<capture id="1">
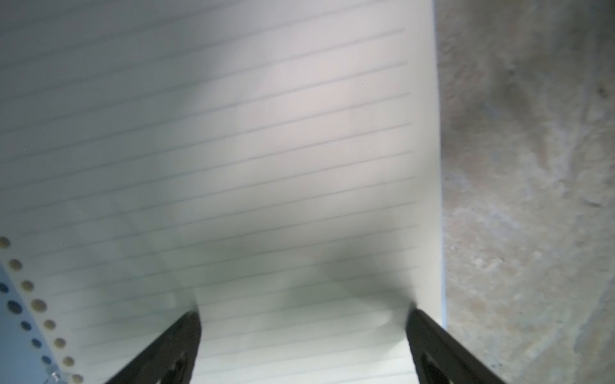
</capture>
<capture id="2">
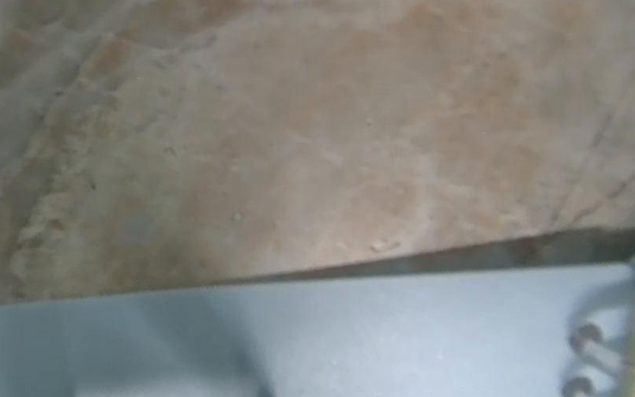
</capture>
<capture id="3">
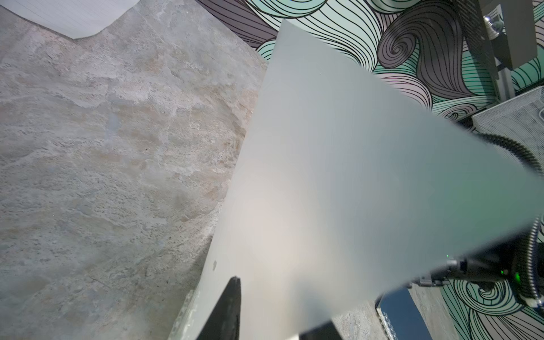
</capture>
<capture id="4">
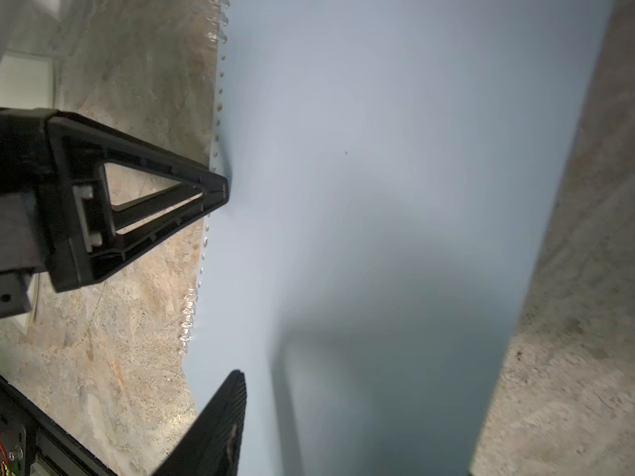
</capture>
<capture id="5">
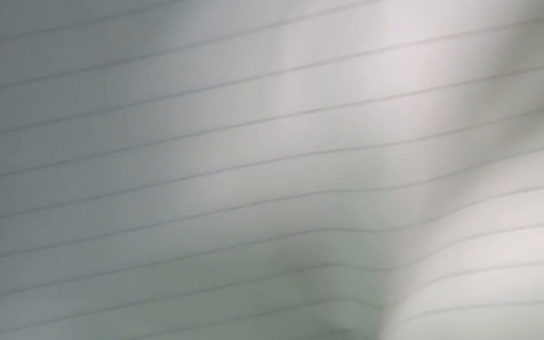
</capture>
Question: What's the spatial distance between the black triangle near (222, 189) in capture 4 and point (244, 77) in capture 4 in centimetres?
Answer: ~6.9 cm.

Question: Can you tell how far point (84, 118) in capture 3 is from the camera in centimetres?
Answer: ~18.6 cm.

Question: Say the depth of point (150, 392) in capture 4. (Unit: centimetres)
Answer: ~22.3 cm.

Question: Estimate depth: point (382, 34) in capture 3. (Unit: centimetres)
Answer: ~49.0 cm.

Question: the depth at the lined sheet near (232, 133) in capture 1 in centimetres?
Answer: ~7.9 cm.

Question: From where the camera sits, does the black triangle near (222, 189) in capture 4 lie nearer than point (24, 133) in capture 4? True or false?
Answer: False.

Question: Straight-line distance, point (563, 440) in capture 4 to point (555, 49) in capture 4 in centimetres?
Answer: ~16.7 cm.

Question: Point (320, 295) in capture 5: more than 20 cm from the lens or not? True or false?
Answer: False.

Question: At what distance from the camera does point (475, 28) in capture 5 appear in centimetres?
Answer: ~6.7 cm.

